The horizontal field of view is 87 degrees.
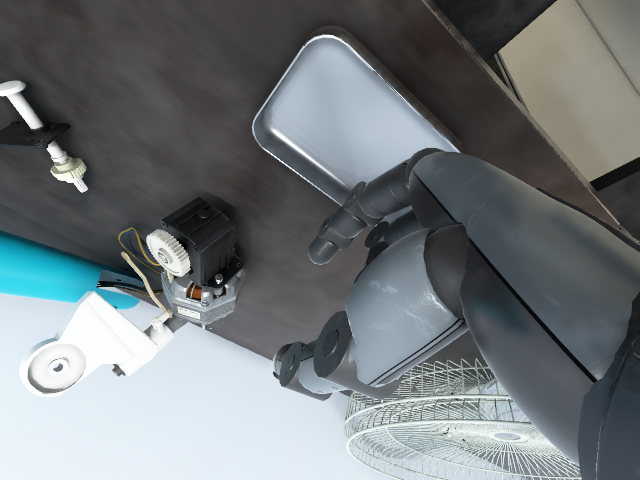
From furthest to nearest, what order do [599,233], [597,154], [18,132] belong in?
[597,154], [18,132], [599,233]

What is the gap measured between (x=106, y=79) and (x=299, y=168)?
6.02 inches

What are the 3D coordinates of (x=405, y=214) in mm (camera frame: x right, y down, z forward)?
(41, -12, 163)

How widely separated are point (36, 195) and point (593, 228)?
462mm

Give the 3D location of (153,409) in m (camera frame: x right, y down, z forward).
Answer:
(-0.225, 0.229, 0.455)

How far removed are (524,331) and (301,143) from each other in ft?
0.71

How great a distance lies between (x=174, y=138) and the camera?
0.890ft

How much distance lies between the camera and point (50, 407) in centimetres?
39.5

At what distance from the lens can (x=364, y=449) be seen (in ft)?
1.92

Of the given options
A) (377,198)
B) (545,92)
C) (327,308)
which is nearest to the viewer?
(377,198)

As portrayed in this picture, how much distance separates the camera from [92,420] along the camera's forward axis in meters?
0.41

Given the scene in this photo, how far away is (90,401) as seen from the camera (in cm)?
41.9

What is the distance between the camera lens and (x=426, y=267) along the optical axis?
8.5 cm

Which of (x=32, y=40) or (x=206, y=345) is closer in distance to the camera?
(x=32, y=40)

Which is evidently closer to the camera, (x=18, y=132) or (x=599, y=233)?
(x=599, y=233)

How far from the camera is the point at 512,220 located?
73mm

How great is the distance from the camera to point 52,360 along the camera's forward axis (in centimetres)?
26.8

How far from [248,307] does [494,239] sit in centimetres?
41.6

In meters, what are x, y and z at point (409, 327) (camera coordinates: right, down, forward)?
(0.023, 0.023, 0.087)

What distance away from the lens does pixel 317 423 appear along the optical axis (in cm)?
59.1

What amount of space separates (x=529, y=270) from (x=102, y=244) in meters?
0.46

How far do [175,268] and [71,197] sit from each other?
0.593 ft

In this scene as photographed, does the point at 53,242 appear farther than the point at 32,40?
Yes
